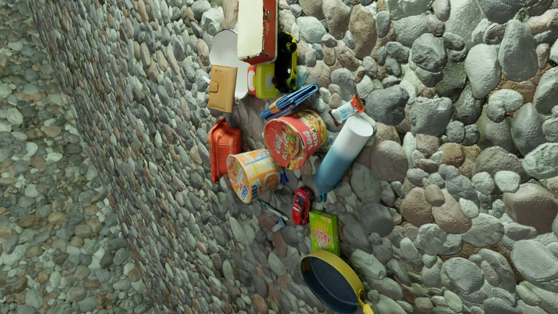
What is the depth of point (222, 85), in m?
1.153
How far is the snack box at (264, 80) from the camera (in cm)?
107.8
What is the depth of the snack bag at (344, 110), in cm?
92.3
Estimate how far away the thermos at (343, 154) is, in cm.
95.5
